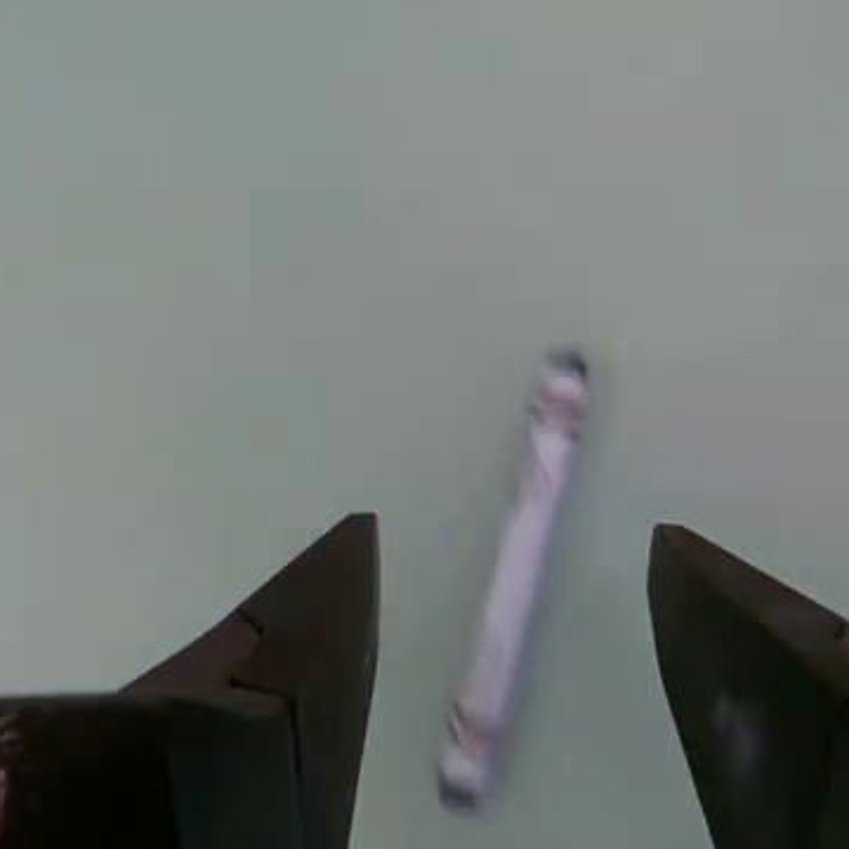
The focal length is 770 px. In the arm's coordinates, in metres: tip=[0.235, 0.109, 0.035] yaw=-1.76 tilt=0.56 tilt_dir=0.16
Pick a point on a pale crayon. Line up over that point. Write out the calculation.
Pale crayon: at (515, 574)
Where the gripper would land: (549, 557)
Offset right in the picture ~ -0.006 m
Offset up in the picture ~ -0.003 m
Picture right, in the arm's axes = (cos(yaw), sin(yaw)) = (cos(-1.76), sin(-1.76)) = (-0.188, -0.982)
Picture up, in the arm's axes = (-sin(yaw), cos(yaw)) = (0.982, -0.188)
Move = offset right * picture right + offset up * picture up = -0.006 * (-0.188, -0.982) + (-0.003) * (0.982, -0.188) = (-0.002, 0.006) m
Target = tip + move = (0.235, 0.109) + (-0.002, 0.006) = (0.233, 0.115) m
Distance to move = sqrt((-0.002)**2 + 0.006**2) = 0.006 m
Lined up already (within 0.02 m)? 0.006 < 0.02, so yes
